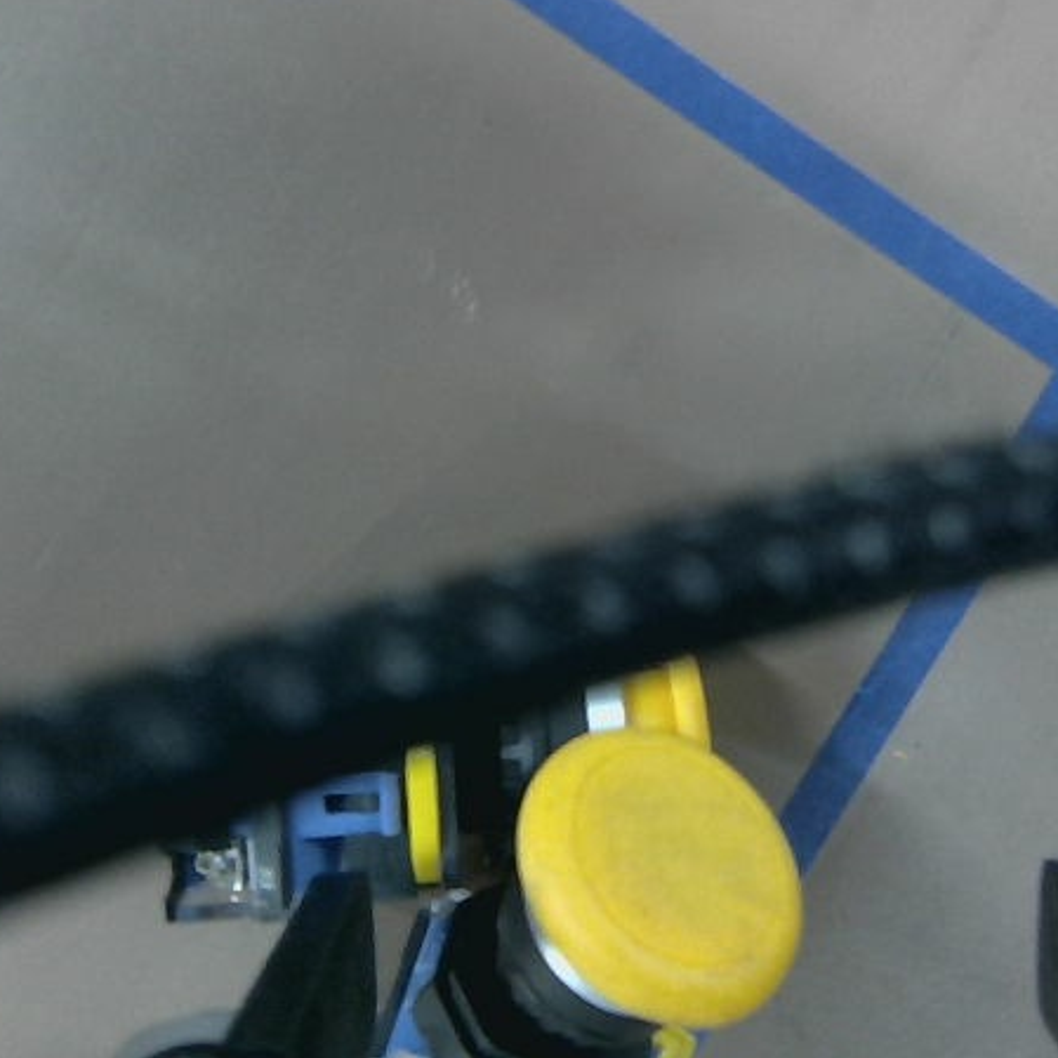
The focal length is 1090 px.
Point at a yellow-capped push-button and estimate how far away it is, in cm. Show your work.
Location: (656, 861)
Endpoints: (545, 764), (773, 992)
Span in the image = √((773 - 545)² + (992 - 764)²) = 322 px
Physical span ≈ 3.8 cm
Distance from the camera = focal length × physical span / span in the image = 1090 × 3.8 / 322 = 12.9 cm
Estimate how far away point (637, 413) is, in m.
0.190
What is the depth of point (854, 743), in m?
0.197
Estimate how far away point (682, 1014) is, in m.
0.127
